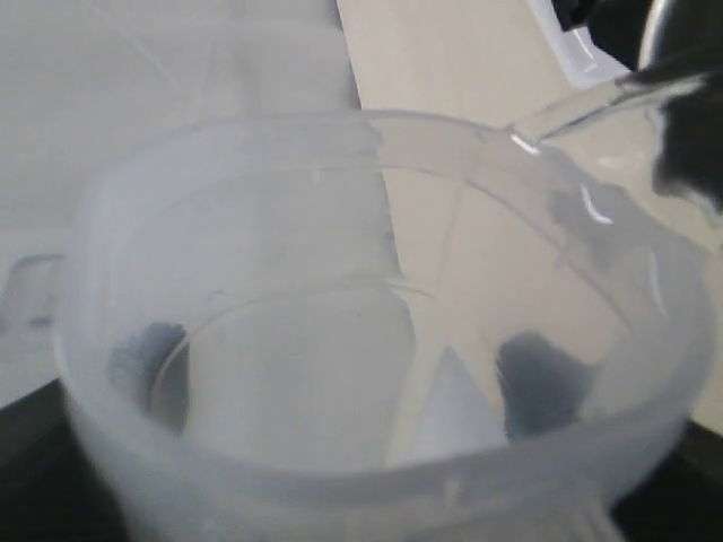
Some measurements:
**Question:** what is distance of the spot at pixel (77, 197) to the camera
**Answer:** 44.8 cm.

**Question:** closest to cam between the spot at pixel (375, 103) and the spot at pixel (432, 18)?
**Answer:** The spot at pixel (432, 18).

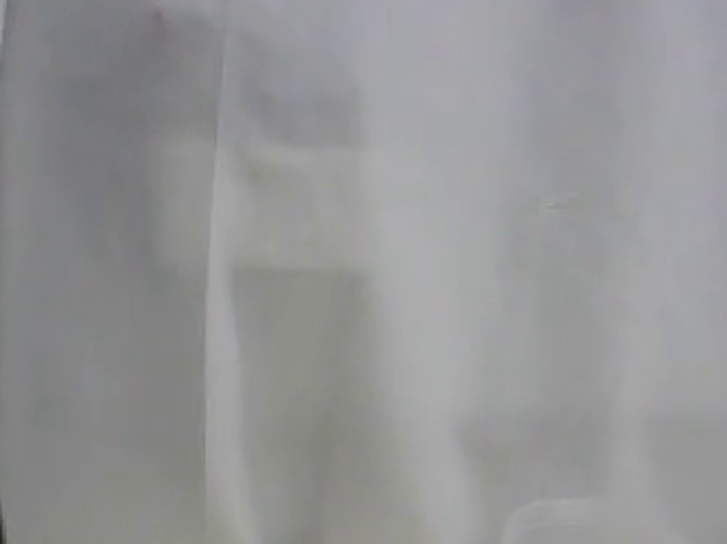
**Question:** what is distance of the plain white curtain at (527, 164) to the camera
**Answer:** 62.9 cm.

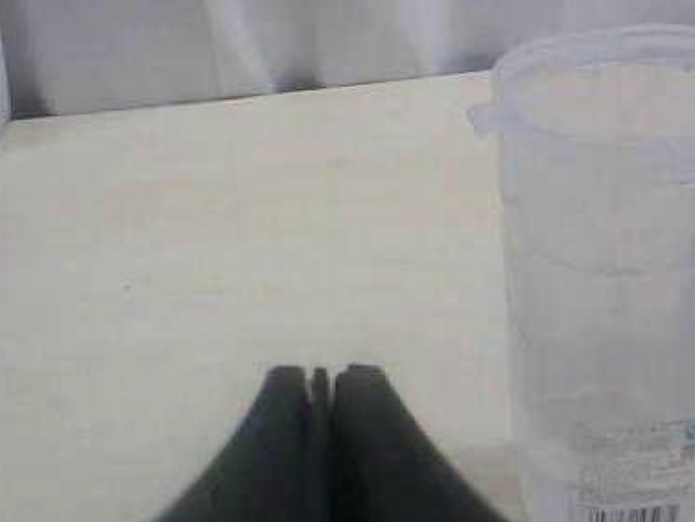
**Question:** what is distance of the spot at pixel (376, 220) to the camera
**Answer:** 51.2 cm.

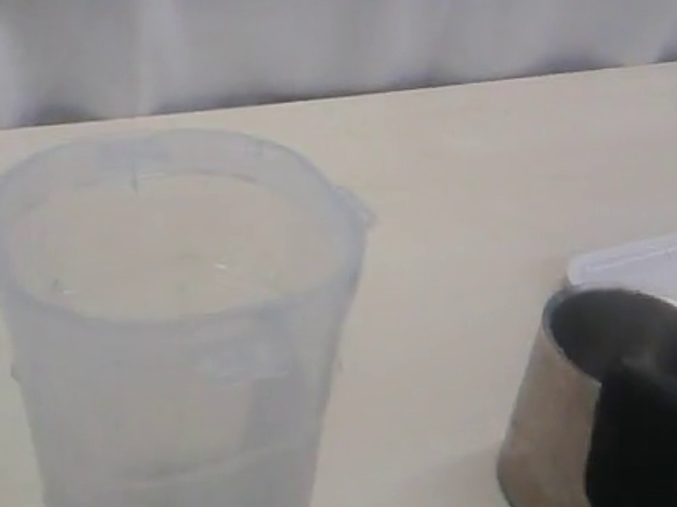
**Question:** what is distance of the pitcher at (176, 352) to the camera
**Answer:** 14.1 cm.

